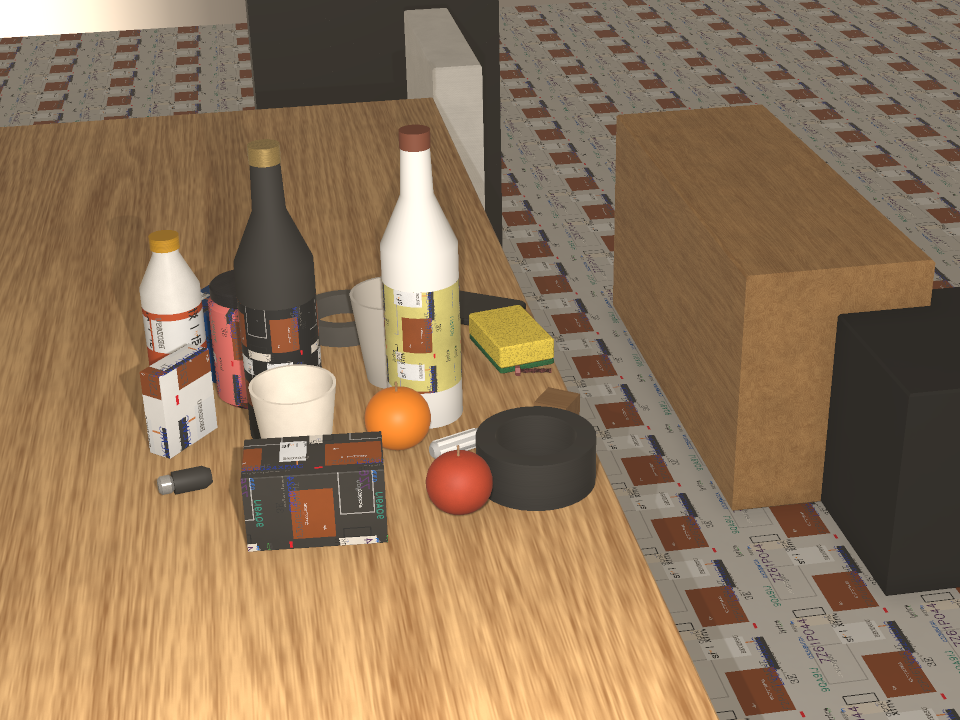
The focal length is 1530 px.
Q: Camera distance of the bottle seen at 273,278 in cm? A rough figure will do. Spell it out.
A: One hundred forty-three centimetres.
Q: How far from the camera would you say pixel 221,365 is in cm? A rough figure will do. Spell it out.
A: One hundred fifty-seven centimetres.
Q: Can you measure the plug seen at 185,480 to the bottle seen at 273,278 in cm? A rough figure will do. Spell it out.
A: Twenty-one centimetres.
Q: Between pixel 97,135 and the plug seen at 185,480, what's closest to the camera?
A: The plug seen at 185,480.
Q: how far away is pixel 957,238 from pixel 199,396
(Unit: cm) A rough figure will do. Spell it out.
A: Two hundred seventy-five centimetres.
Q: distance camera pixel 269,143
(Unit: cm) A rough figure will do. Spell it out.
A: One hundred forty-one centimetres.
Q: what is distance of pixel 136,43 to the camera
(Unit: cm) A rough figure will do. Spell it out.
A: Five hundred sixty-four centimetres.
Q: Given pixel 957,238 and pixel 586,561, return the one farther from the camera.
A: Pixel 957,238.
